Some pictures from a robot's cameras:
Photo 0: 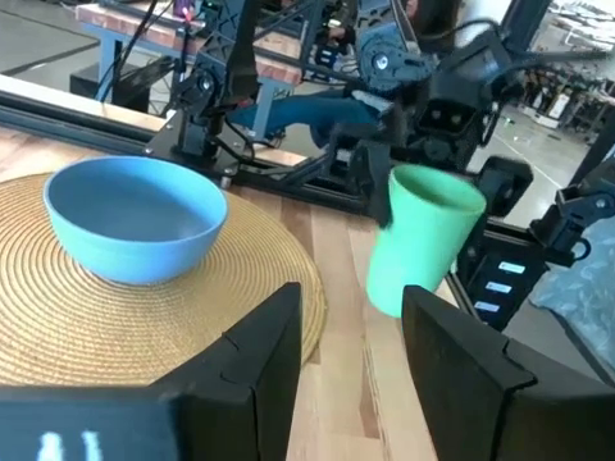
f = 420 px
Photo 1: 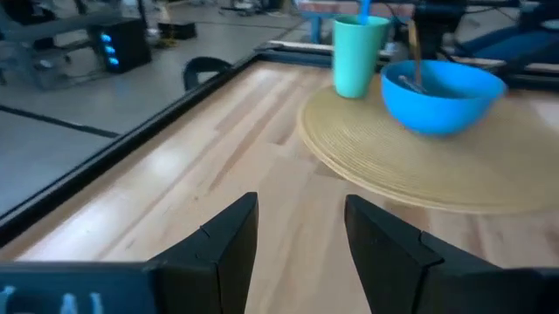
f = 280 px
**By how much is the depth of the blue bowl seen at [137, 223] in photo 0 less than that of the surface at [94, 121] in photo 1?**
200.6 cm

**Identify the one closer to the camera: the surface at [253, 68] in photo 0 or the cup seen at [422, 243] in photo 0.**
the cup seen at [422, 243] in photo 0

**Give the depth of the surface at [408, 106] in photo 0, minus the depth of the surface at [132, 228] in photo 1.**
12.3 cm

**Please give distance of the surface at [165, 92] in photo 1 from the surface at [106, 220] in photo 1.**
291.5 cm

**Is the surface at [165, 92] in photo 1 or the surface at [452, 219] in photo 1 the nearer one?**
the surface at [452, 219] in photo 1

